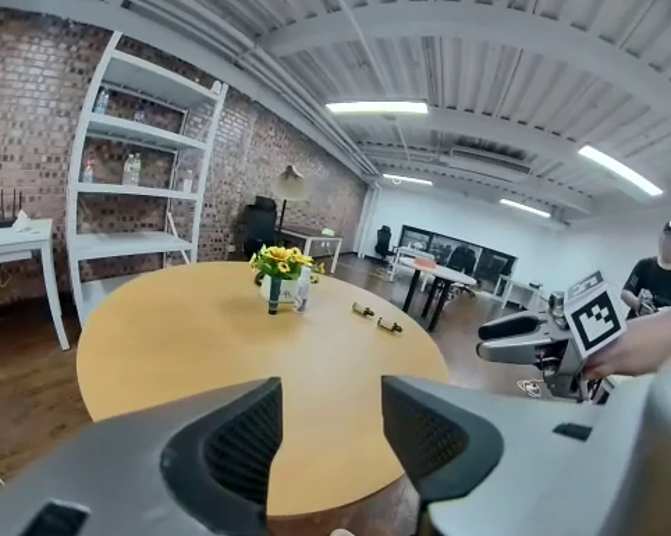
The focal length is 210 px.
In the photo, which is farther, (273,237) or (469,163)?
(469,163)

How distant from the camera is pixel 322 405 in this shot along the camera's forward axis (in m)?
0.320

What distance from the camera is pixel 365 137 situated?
13.796 feet

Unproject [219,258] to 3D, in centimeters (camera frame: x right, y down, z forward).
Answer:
(-154.3, -13.3, 257.3)

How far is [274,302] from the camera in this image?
1.882 feet

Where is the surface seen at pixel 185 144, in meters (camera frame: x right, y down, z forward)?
(-1.153, -0.970, 1.280)

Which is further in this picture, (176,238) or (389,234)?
(389,234)

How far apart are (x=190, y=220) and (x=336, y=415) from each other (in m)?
2.531

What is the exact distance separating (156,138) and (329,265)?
3.849m

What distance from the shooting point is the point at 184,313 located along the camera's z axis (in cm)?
45.5

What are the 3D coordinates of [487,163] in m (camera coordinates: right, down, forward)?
(2.649, -1.810, 2.993)

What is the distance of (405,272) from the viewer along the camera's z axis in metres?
5.775

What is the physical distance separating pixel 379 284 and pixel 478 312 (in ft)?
6.955

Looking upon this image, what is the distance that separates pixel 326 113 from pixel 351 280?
289.4cm

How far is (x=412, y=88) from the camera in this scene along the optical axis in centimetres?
218.9

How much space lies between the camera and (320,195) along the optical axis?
170.94 inches

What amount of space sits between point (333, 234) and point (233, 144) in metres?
2.107

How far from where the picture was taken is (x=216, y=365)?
1.113ft

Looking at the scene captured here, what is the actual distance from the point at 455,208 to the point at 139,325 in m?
6.616

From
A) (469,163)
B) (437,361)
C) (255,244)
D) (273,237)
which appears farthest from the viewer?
(469,163)

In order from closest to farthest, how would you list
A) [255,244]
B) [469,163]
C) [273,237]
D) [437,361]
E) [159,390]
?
[159,390] < [437,361] < [255,244] < [273,237] < [469,163]

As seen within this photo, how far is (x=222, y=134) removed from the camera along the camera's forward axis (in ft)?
6.690

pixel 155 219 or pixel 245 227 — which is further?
pixel 245 227
